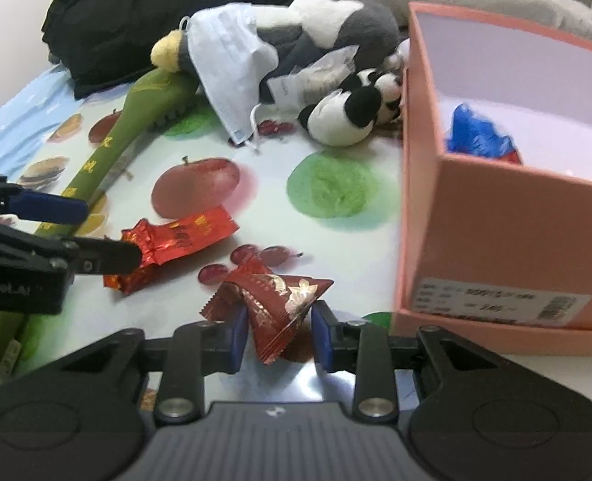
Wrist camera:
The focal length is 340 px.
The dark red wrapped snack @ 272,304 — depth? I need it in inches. 5.6 in
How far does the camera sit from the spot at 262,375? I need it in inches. 6.9 in
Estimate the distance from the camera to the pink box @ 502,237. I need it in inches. 4.2 in
